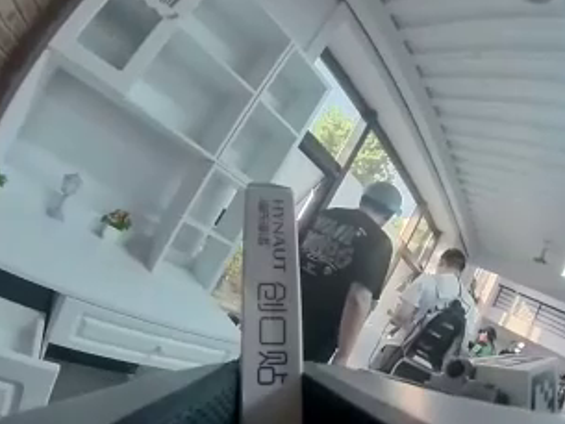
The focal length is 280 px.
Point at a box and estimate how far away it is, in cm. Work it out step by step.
Position in the image: (271, 352)
Edges: (239, 374), (301, 374)
Apparent size = 301 - 239 = 62 px
Physical size ≈ 2.2 cm
Distance from the camera = focal length * physical size / apparent size = 280 * 2.2 / 62 = 9.9 cm
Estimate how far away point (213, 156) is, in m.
1.058
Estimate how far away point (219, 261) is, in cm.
124.0
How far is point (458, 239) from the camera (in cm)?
389.2
